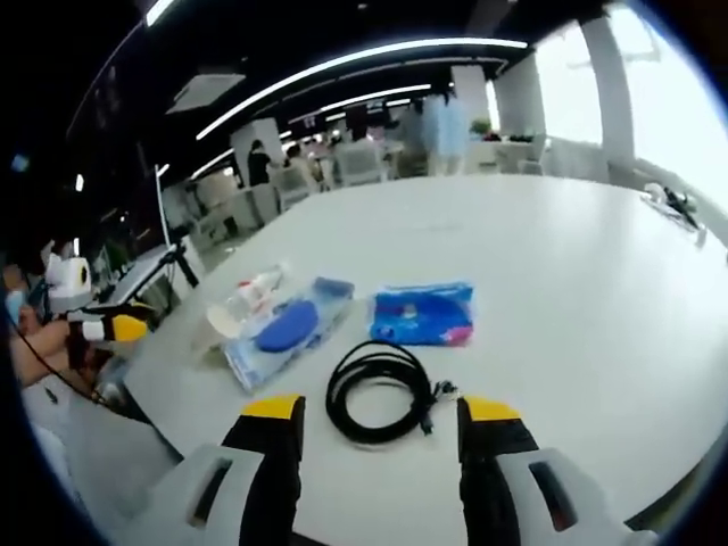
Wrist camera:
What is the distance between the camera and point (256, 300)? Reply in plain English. Maybe 395 mm.
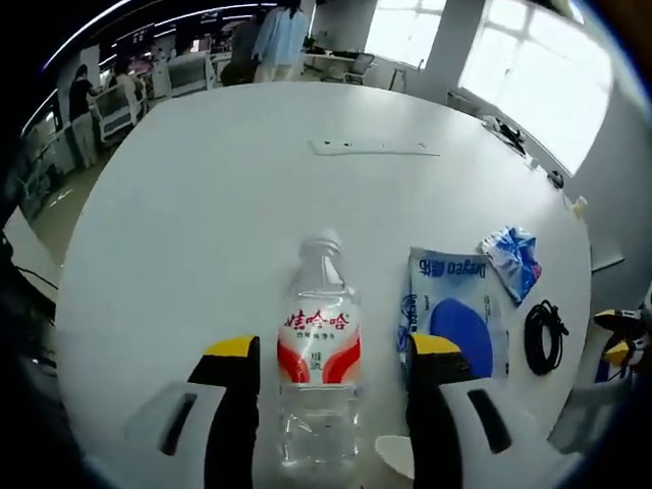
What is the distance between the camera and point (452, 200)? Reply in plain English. Maybe 305 mm.
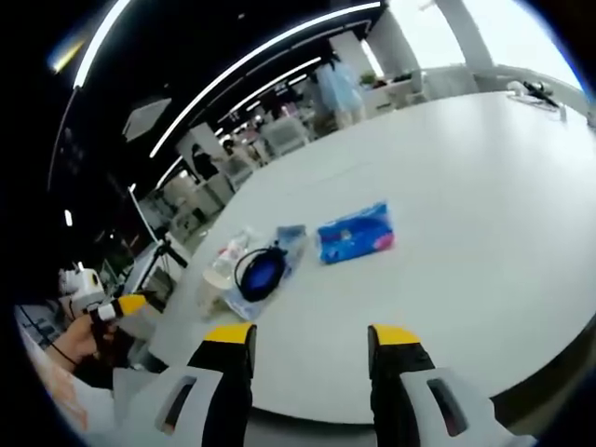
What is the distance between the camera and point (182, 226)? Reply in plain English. Maybe 3967 mm.
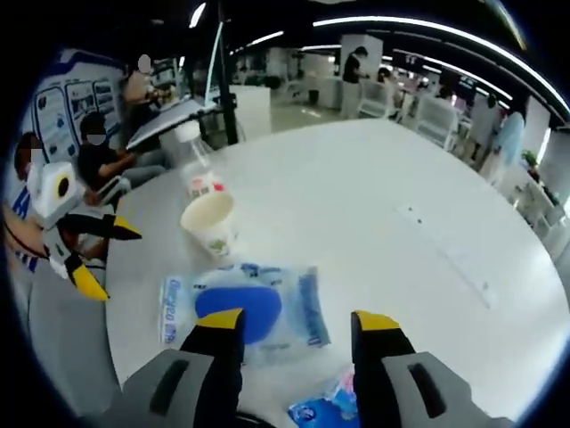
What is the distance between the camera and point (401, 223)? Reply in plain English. Maybe 305 mm.
